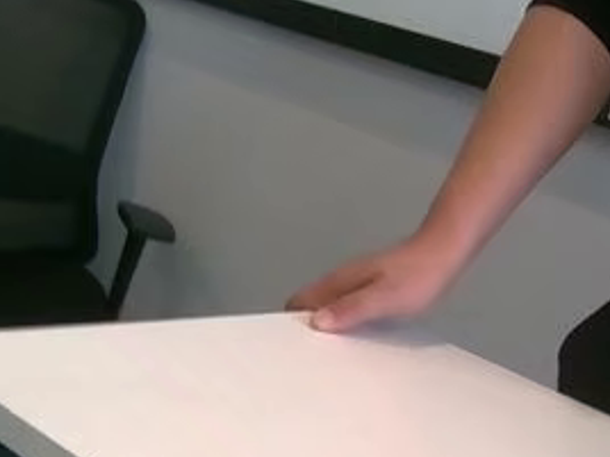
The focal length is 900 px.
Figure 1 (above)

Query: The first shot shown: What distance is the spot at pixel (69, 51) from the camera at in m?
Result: 1.82 m.
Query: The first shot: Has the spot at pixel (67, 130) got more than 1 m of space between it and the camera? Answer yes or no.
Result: Yes.
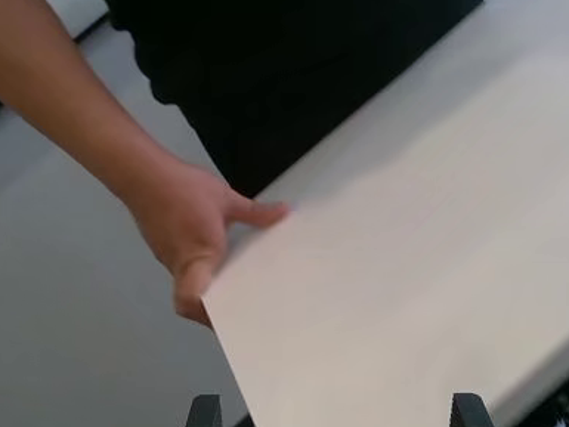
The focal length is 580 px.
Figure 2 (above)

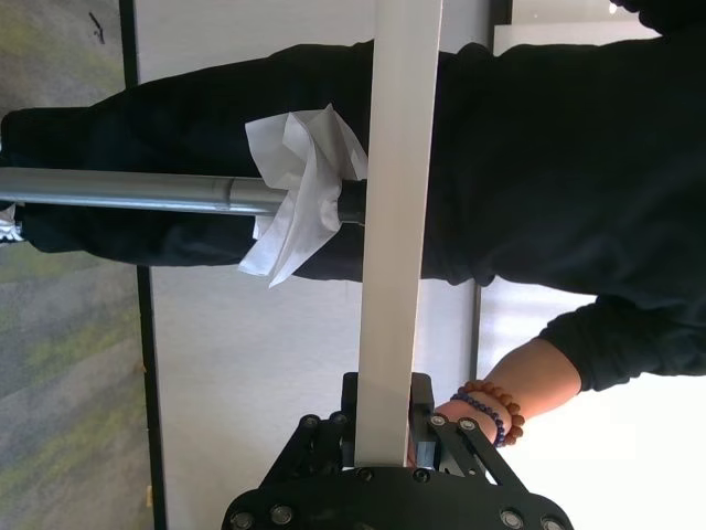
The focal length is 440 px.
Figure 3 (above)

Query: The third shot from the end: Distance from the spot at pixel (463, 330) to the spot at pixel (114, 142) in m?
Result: 0.89 m.
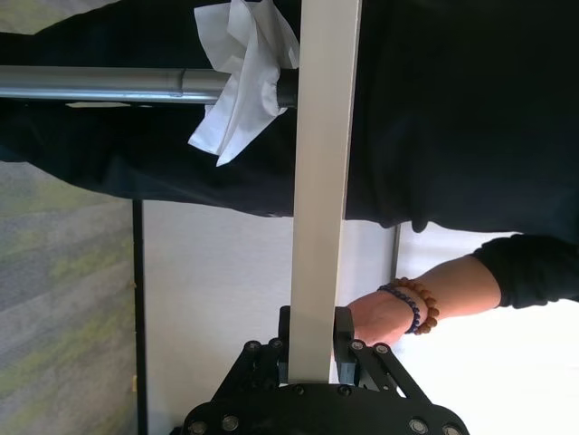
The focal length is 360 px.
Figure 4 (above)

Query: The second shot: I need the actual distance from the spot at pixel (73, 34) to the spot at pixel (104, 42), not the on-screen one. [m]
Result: 0.06 m.
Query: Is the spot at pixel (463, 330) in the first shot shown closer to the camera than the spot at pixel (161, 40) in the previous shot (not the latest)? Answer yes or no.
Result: No.
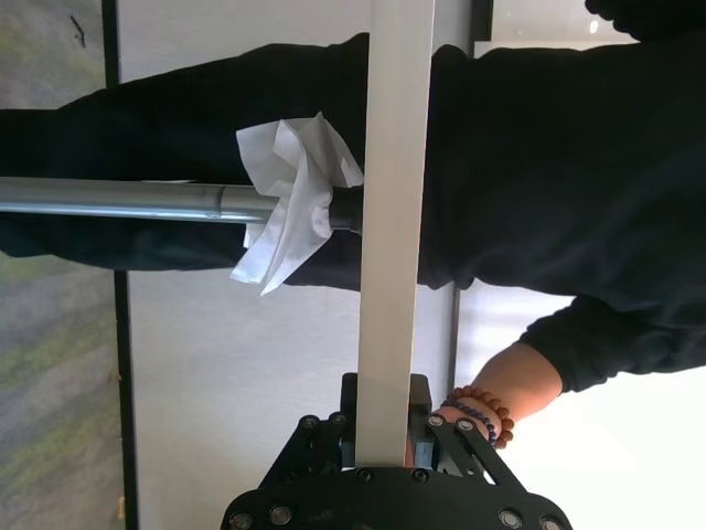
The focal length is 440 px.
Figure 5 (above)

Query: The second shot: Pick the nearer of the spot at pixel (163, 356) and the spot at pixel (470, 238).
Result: The spot at pixel (470, 238).
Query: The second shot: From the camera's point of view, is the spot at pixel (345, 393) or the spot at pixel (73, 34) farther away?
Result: The spot at pixel (73, 34).
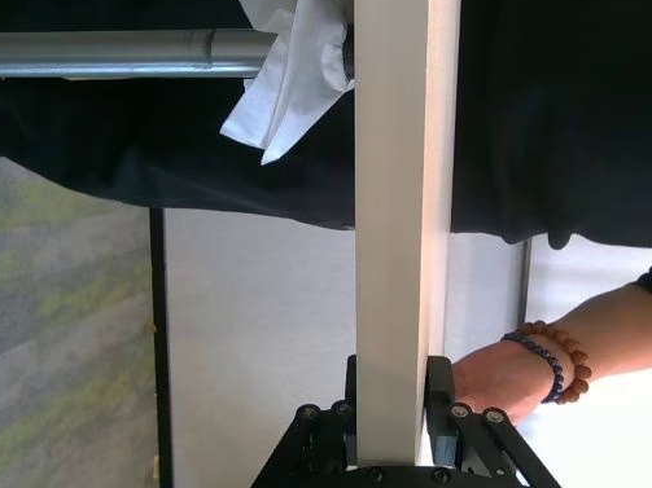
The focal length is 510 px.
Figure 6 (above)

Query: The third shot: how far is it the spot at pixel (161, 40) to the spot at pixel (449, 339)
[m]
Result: 1.15 m.
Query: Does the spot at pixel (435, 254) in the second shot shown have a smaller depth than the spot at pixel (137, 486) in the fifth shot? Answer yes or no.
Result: Yes.
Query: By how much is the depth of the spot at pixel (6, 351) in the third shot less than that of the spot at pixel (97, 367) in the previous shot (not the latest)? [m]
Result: 0.34 m.
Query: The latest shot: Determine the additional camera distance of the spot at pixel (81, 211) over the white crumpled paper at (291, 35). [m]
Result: 0.90 m.
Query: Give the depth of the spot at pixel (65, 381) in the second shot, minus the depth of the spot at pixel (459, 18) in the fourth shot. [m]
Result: 0.92 m.
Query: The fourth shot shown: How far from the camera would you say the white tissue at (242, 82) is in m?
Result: 0.25 m.
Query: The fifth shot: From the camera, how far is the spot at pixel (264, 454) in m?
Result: 1.30 m.
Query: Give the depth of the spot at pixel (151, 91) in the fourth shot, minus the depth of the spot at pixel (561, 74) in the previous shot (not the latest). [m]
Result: -0.19 m.
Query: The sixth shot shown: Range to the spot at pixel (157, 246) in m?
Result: 1.42 m.
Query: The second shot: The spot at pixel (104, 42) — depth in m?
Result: 1.18 m.
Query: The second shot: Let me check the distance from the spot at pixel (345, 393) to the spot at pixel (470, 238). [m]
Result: 0.11 m.
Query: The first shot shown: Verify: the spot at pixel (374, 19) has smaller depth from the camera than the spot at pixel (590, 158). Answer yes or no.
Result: No.
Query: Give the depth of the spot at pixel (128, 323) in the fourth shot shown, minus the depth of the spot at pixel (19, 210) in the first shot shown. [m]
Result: -0.43 m.
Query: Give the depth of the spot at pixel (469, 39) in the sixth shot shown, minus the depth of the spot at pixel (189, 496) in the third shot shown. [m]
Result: -0.93 m.
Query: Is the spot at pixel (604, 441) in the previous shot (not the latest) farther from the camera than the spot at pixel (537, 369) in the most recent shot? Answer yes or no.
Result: Yes.
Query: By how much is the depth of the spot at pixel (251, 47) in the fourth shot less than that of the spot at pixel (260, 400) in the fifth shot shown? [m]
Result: 1.03 m.
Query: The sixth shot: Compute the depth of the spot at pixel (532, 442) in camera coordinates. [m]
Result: 1.25 m.
